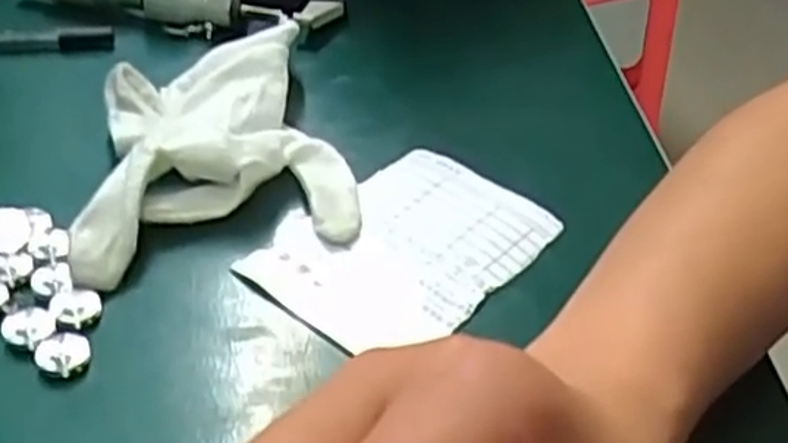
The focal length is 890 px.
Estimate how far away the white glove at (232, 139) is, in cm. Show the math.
Edges: (69, 232), (355, 177)
True size ≈ 11.2 cm
Apparent size = √((355 - 69)² + (232 - 177)²) = 291 px
Depth = focal length · true size / apparent size = 890 · 11.2 / 291 = 34.3 cm
